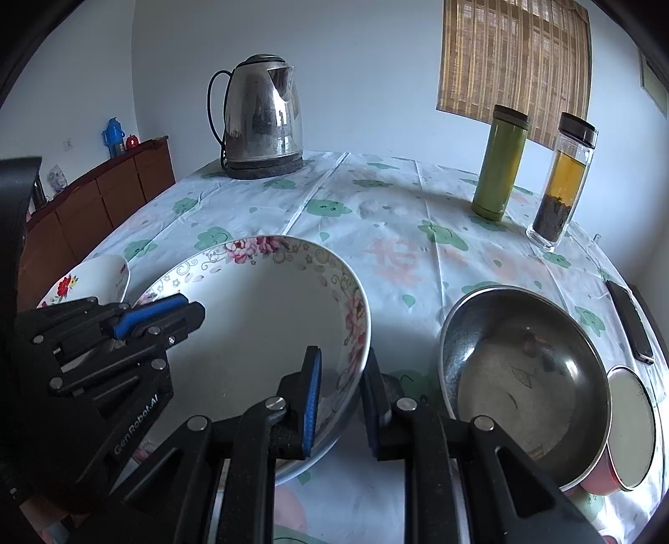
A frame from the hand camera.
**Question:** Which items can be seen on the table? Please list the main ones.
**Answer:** Electric kettle, floral dishes, metal bowl, green bottle, clear bottle

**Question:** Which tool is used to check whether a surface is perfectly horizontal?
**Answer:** A spirit level

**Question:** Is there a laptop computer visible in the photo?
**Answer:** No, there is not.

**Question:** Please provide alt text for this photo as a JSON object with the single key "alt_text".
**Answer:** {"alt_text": "Black robotic gripper jaws in front of a table holding dishes, bottles and a kettle"}

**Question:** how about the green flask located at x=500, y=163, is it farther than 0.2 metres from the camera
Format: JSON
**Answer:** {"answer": true}

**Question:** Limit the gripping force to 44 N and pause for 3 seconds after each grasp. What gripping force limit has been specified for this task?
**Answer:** 44 N

